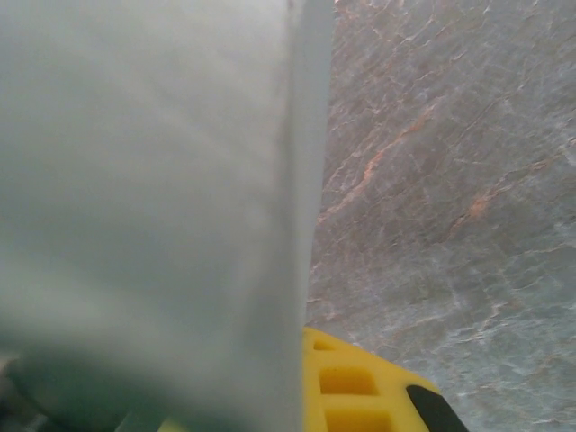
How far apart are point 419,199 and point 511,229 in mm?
75

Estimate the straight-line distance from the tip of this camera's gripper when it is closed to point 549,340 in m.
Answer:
0.191

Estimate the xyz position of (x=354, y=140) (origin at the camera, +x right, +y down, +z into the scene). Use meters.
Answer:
(0.066, -0.076, 0.372)

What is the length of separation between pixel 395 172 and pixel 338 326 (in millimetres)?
149

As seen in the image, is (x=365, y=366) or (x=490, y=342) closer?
(x=365, y=366)

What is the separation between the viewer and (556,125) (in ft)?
0.770

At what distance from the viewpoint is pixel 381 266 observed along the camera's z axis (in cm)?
30.3

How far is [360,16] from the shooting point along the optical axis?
42.8 cm

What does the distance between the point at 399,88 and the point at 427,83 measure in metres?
0.031

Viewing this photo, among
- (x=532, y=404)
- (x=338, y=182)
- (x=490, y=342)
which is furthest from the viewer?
(x=338, y=182)

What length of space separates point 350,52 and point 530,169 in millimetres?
261

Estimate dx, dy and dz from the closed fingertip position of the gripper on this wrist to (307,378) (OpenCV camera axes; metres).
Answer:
(0.003, -0.003, -0.025)

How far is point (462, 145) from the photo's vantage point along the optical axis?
0.280 meters

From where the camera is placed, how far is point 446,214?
10.75 inches

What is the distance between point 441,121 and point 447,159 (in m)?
0.039

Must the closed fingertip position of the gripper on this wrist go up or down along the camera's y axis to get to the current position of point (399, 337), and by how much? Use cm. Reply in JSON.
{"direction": "down", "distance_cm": 6.2}

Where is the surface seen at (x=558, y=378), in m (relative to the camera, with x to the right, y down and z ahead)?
(0.150, 0.093, 0.196)

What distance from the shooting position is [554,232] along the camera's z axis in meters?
0.218

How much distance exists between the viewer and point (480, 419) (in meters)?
0.218

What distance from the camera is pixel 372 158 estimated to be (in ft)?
1.137

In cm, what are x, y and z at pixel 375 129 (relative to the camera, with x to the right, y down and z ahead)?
(8.5, -8.5, 35.4)

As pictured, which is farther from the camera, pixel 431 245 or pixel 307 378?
pixel 431 245

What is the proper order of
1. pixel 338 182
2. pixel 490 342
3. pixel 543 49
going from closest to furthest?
pixel 490 342
pixel 543 49
pixel 338 182

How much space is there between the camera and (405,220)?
11.77 inches

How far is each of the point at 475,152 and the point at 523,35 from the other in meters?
0.098

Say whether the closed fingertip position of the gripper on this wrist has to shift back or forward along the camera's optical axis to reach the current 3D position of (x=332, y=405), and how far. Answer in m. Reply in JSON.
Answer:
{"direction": "back", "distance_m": 0.035}

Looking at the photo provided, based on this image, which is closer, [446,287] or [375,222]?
[446,287]
